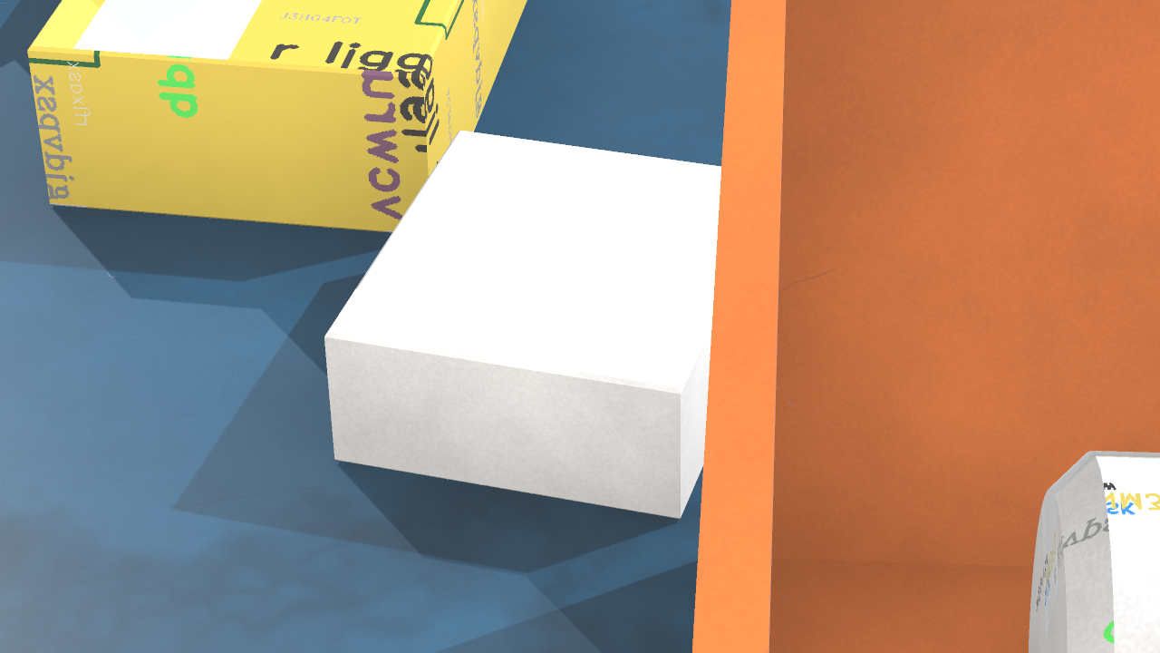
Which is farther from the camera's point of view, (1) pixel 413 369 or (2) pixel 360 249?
(2) pixel 360 249

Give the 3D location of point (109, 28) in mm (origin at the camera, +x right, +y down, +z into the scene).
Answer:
(-103, -65, 620)

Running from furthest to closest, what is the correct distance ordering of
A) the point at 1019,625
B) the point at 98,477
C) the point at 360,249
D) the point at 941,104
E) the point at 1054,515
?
the point at 360,249 → the point at 98,477 → the point at 1019,625 → the point at 941,104 → the point at 1054,515

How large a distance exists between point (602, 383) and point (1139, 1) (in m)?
0.128

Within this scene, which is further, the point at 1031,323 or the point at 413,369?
the point at 413,369

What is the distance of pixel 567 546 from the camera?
0.534 metres

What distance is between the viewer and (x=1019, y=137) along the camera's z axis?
470 millimetres

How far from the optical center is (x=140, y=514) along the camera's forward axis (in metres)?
0.544

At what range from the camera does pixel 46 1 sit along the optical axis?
0.719 meters

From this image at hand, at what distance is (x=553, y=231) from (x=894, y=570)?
0.101 m

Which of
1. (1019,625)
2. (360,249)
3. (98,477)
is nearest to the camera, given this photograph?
(1019,625)

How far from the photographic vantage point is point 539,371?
20.82 inches

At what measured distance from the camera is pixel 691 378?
1.738ft

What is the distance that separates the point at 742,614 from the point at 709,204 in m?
0.323

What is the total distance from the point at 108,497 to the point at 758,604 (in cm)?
31.1

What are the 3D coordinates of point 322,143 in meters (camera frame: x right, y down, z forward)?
(-0.056, -0.040, 0.614)

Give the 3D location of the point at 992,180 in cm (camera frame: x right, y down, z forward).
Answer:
(7.0, -2.4, 47.5)

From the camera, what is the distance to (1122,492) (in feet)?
1.370

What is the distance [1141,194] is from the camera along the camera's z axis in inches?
18.69

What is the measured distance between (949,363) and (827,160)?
47mm

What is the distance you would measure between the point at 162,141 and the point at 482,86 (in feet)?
0.273

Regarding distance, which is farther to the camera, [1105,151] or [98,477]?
[98,477]

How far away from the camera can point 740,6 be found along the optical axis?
351 mm
